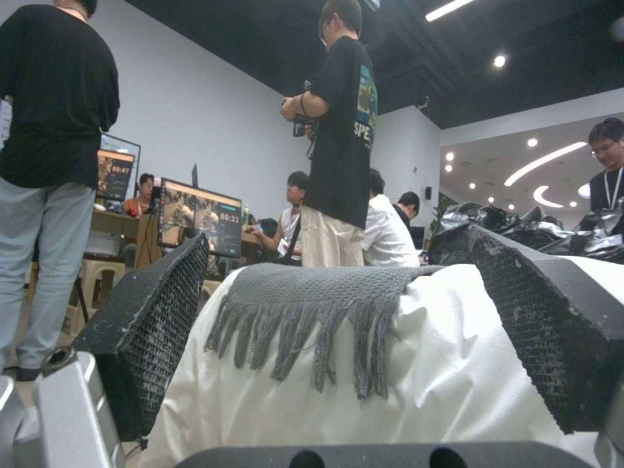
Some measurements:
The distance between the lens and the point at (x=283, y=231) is 263.0cm.
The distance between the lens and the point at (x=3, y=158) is 133.9cm.
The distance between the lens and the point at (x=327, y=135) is 135.8cm.
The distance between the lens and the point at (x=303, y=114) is 137.6cm.
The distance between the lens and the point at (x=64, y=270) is 148.2cm.
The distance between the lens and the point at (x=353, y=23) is 147.0cm.
